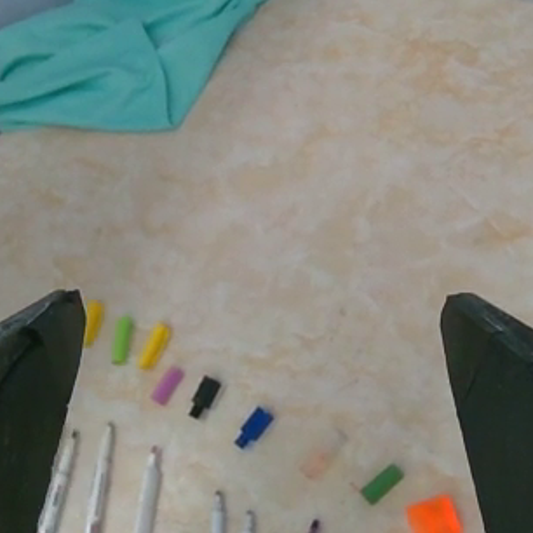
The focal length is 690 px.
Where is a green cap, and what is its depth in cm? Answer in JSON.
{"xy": [384, 481], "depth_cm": 47.5}
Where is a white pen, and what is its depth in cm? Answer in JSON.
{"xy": [98, 497], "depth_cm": 52.6}
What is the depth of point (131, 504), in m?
0.523
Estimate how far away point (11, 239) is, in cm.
70.1
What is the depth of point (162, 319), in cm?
60.0
